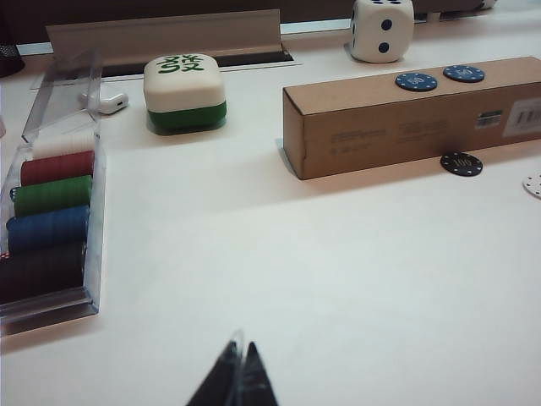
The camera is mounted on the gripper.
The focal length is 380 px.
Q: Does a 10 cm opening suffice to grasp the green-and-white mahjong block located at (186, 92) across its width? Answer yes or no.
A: Yes
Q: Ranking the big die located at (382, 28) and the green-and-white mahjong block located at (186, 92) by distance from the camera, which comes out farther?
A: The big die
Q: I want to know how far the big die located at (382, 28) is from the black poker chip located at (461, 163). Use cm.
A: ~28.5 cm
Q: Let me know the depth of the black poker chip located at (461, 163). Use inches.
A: ~14.9 in
